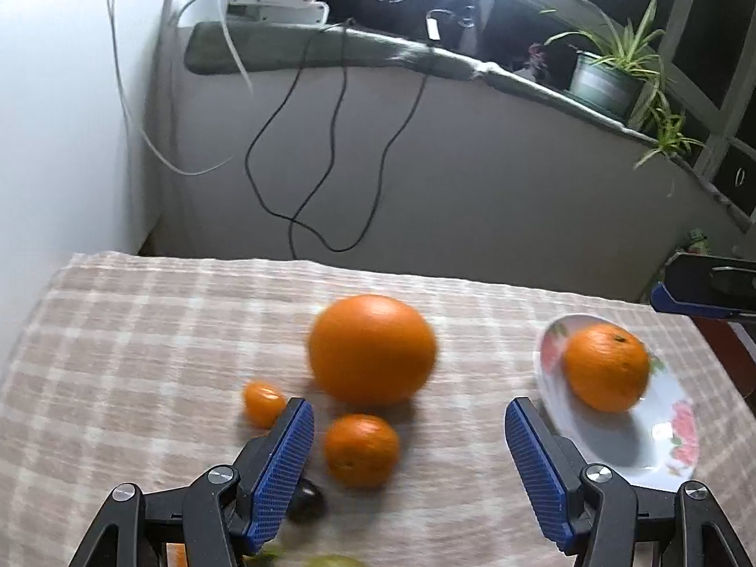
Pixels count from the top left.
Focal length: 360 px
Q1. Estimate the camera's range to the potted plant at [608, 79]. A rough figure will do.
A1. 50 centimetres.

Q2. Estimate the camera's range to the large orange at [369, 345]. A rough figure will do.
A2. 18 centimetres.

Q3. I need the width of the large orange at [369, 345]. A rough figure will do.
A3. 7 centimetres.

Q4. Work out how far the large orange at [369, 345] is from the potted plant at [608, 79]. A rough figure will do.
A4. 69 centimetres.

